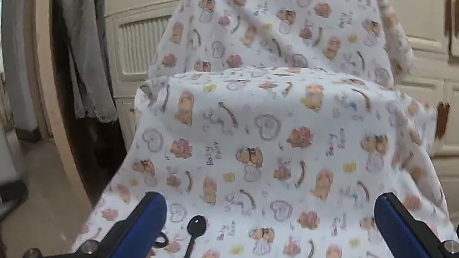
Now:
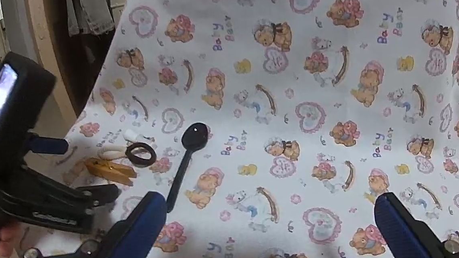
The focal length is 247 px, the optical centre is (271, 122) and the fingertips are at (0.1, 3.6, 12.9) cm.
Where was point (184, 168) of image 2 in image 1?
[191, 249]
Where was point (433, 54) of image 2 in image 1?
[371, 158]
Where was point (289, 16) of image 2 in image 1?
[260, 143]
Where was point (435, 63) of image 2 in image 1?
[374, 164]
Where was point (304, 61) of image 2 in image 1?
[273, 173]
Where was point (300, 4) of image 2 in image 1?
[267, 134]
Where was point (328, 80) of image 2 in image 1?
[292, 185]
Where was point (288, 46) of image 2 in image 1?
[260, 164]
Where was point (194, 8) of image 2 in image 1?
[191, 134]
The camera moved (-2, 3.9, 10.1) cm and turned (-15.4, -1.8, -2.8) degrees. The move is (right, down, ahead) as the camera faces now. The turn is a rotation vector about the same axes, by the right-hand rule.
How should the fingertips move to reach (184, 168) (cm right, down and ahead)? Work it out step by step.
Same point in image 1: (191, 249)
Lens distortion: too large to triangulate
Depth by eye ≈ 23.4 cm
Right of the camera ≈ -8.6 cm
Down from the camera ≈ 4.6 cm
Offset = (right, down, depth) - fingertips = (-8.6, 4.6, 23.4) - (0.1, 3.6, 12.9) = (-8.7, 1.0, 10.5) cm
Would the fingertips close on that exact spot? no
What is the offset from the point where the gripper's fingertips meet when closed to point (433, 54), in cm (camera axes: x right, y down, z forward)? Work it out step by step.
Same point in image 1: (371, 158)
Lens distortion: too large to triangulate
Depth by eye ≈ 20.2 cm
Right of the camera ≈ 16.2 cm
Down from the camera ≈ -6.8 cm
Offset = (right, down, depth) - fingertips = (16.2, -6.8, 20.2) - (0.1, 3.6, 12.9) = (16.1, -10.4, 7.3) cm
Would the fingertips close on that exact spot? no
